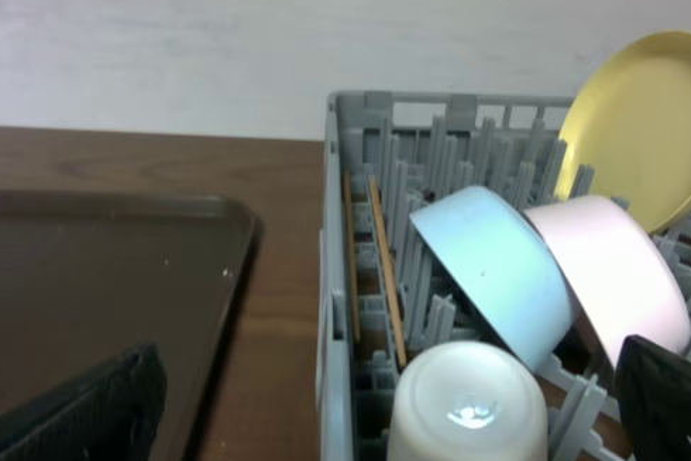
(1) I need to know whether the yellow plate at x=650, y=127 is less than 20 cm from the hand's fingertips. (Y/N)
Solution: N.
(2) With depth held fixed, what translation aligns the gripper with the white cup at x=470, y=405? [centimetres]
Solution: 3.3 cm to the right and 6.3 cm down should do it.
(3) In the direction the gripper is pointing, how far off is the grey rack at x=336, y=285? [centimetres]
Solution: 11.6 cm.
(4) how far is the dark brown serving tray at x=61, y=285 away from the gripper tips
[centimetres]
Solution: Around 34.8 cm, I'd say.
(5) Do I correct left or right to get aligned with the grey rack at x=336, y=285?
Solution: I'm going with left.
(6) How far away does the white cup at x=470, y=405 sit from the point where this was shot? [centimetres]
Solution: Estimated at 16.8 cm.
